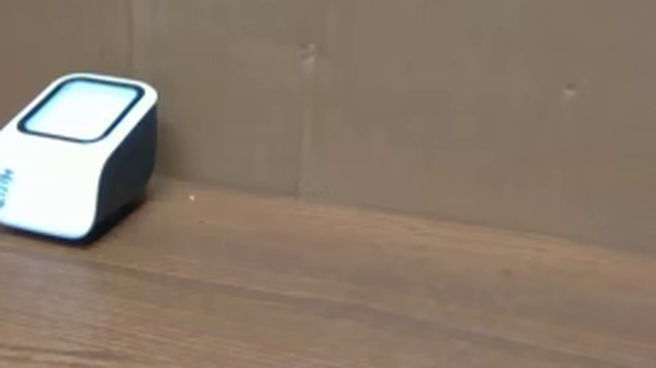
camera-to-spot at (627, 18) distance (cm) = 56.1
the spot at (438, 128) depth estimate (cm) = 61.6
nearest to cam (the spot at (448, 339)|the spot at (617, 89)) = spot at (448, 339)
depth to the spot at (428, 361) (cm) = 45.2
far object the spot at (630, 276) vs the spot at (192, 349) = spot at (630, 276)
the spot at (428, 361) to the spot at (192, 349) straight line (cm) = 13.4
distance between the spot at (448, 339) and the spot at (627, 18) (cm) = 25.9
